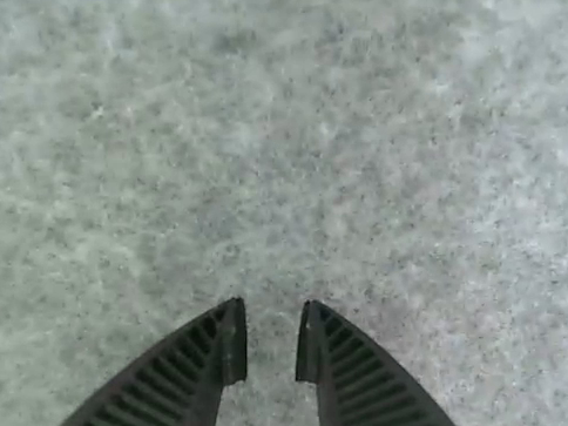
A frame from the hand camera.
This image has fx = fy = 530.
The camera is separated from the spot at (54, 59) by 122mm.
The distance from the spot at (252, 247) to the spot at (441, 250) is 48mm.
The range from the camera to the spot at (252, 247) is 130mm.
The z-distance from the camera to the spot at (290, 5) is 130mm.
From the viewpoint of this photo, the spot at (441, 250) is 137mm away.
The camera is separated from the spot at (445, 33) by 135mm.
